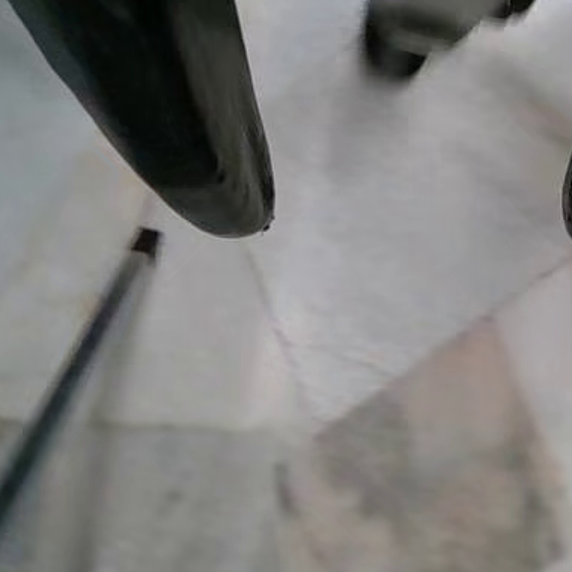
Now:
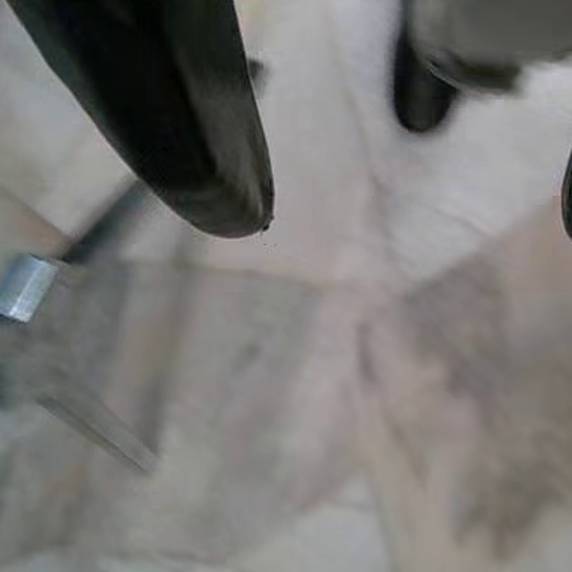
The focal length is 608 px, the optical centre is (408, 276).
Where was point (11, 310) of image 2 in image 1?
out of view
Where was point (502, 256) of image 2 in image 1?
[405, 392]
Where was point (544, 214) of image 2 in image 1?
[442, 352]
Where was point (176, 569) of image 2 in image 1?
out of view
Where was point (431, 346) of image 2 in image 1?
[344, 477]
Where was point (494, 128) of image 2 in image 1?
[391, 276]
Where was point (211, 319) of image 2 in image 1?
[133, 471]
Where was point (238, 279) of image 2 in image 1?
[155, 433]
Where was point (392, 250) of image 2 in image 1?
[300, 395]
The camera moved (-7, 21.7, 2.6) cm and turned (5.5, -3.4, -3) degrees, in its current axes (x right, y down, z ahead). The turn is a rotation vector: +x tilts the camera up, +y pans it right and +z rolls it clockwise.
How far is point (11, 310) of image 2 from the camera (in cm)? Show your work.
Match in image 1: out of view, so can't triangulate
Estimated depth ≈ 29.4 cm
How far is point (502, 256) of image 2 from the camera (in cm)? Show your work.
Match in image 1: (405, 392)
Lens distortion: small
With the camera's turn undone = (405, 392) rotated by (-5.5, 3.4, 3) degrees = (434, 455)
Parallax in y = 455 - 256 = 199 px
Pixels from centre = 455 - 276 = 179 px
Depth = (focal length · move down - pixels from centre · move ahead) / parallax = (608 · 21.7 - 179 · 2.6) / 199 = (13193.6 - 465.4) / 199 = 12728.2 / 199 = 64.0 cm
